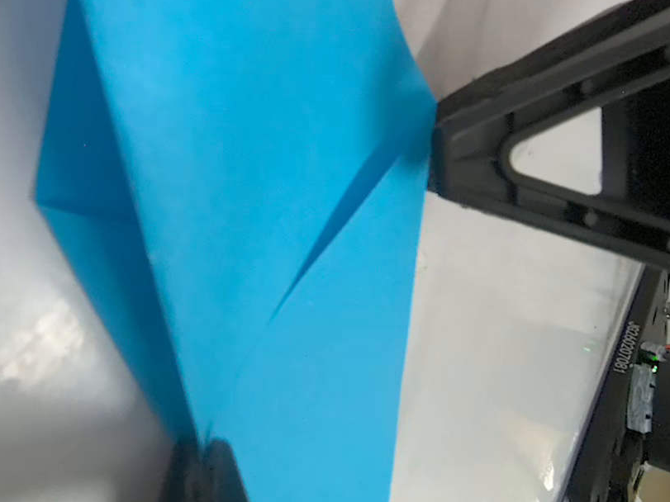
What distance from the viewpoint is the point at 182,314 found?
9.0cm

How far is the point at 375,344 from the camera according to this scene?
0.143m

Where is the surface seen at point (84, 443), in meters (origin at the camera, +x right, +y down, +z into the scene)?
(-0.038, 0.028, 0.083)

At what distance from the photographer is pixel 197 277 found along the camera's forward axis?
0.090m

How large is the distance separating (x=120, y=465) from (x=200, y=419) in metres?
0.015

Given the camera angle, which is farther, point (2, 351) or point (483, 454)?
point (483, 454)

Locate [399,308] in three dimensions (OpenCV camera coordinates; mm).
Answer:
(14, 12, 150)

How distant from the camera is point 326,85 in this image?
0.104m

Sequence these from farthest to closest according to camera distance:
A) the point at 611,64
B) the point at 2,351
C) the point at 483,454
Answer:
the point at 483,454 → the point at 611,64 → the point at 2,351

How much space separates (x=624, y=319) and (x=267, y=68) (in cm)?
37.8

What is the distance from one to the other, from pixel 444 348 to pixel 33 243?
0.460ft

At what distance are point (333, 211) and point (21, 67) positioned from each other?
0.226 ft

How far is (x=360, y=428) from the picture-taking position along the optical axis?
5.67 inches

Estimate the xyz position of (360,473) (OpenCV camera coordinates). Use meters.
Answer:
(0.004, 0.049, 0.148)

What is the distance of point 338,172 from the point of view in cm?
11.5

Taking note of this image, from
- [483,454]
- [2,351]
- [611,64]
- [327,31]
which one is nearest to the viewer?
[2,351]

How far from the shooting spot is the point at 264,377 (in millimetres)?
110

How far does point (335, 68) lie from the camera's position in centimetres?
10.6

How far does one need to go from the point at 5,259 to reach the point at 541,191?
10.7 centimetres

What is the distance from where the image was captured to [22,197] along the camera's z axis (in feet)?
0.215

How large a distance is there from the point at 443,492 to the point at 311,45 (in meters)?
0.151

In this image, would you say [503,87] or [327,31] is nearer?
[327,31]
